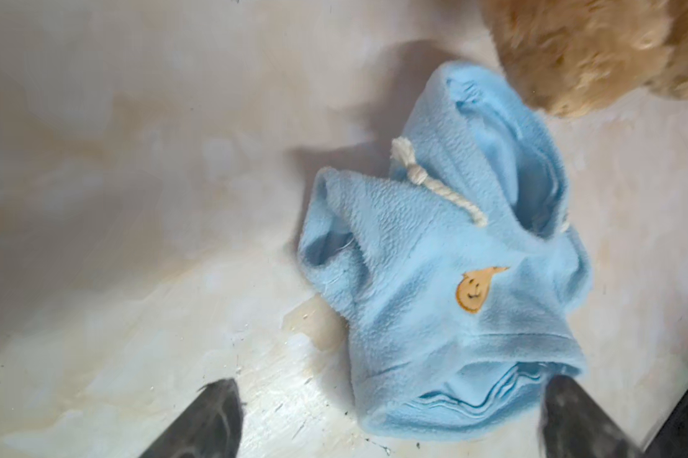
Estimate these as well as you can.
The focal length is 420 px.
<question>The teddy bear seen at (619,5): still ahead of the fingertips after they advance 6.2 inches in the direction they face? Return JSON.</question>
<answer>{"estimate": false}</answer>
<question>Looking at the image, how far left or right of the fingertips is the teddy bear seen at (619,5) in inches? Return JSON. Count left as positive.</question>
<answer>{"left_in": -3.1}</answer>
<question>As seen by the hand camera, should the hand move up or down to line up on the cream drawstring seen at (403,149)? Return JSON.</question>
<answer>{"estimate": "up"}</answer>
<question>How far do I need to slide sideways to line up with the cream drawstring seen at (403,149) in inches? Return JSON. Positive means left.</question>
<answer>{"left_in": -0.4}</answer>
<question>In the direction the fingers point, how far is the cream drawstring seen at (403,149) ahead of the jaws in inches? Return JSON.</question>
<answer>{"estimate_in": 4.3}</answer>
